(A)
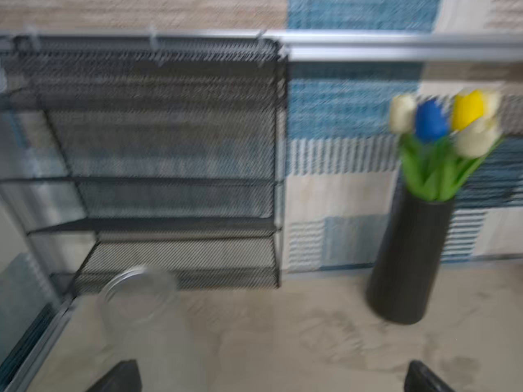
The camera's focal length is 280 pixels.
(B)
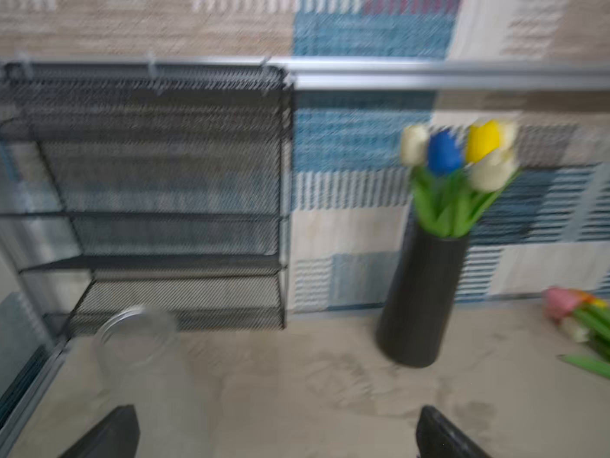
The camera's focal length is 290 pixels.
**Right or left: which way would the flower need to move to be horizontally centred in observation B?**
left

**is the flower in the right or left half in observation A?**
right

